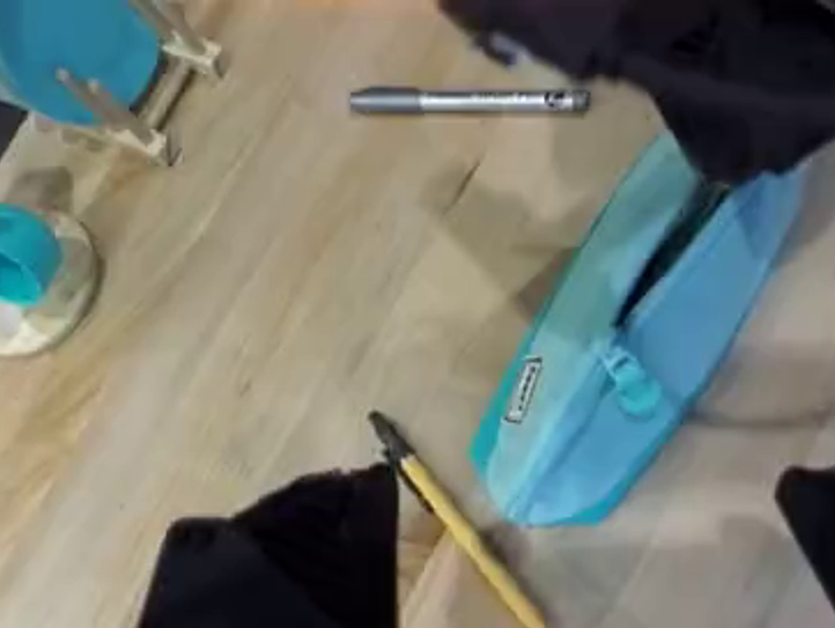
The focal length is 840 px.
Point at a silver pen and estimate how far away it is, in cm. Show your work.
Position in the image: (469, 100)
Edges: (349, 101), (589, 101)
Size in the image = 589 − 349 = 240 px
Physical size ≈ 14.2 cm
Distance = focal length × physical size ÷ size in the image = 840 × 14.2 ÷ 240 = 49.7 cm
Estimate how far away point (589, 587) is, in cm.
41.6
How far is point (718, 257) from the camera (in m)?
0.359
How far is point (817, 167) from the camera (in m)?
0.431
